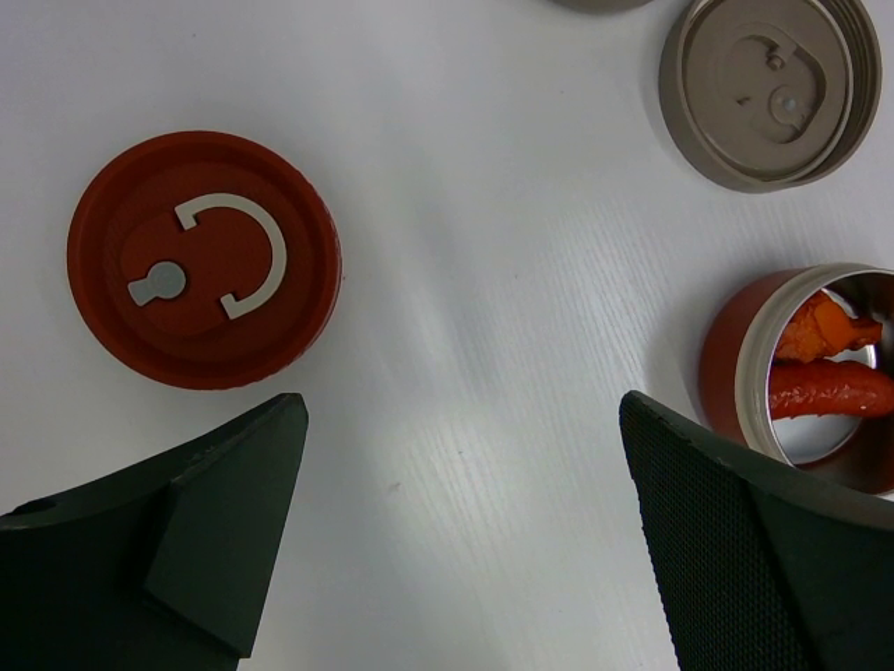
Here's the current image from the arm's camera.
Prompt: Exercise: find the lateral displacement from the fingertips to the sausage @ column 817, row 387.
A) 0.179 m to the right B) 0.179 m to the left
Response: A

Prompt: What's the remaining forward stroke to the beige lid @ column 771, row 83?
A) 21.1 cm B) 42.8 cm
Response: A

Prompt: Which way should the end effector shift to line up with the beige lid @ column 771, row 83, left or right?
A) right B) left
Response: A

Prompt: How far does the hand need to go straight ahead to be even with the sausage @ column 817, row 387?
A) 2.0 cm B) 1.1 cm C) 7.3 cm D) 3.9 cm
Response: C

